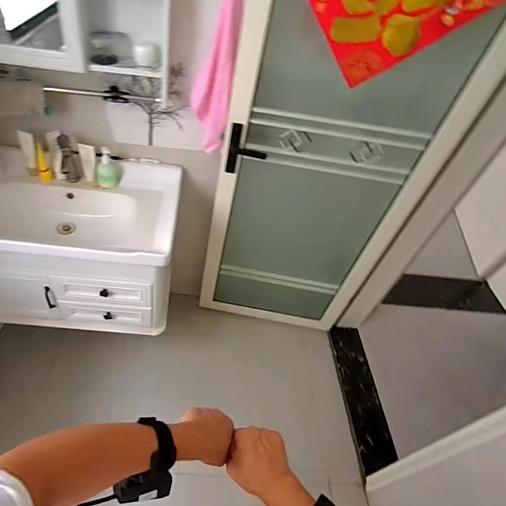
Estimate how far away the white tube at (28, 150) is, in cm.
125.4
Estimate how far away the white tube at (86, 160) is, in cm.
128.0
